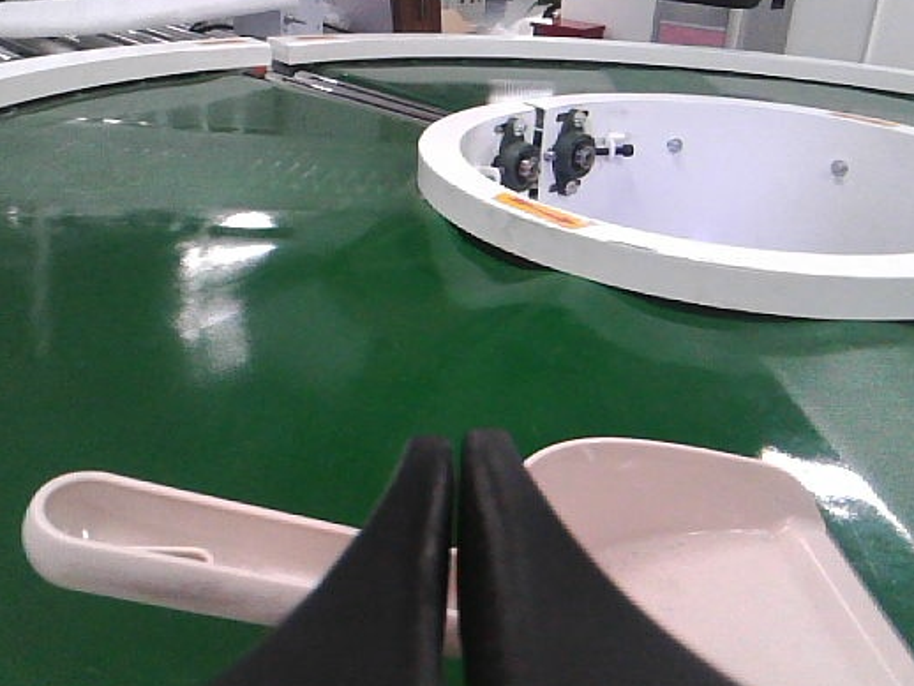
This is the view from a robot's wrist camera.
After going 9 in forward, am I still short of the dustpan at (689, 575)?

no

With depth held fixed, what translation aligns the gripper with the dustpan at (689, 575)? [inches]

3.7 right and 6.5 down

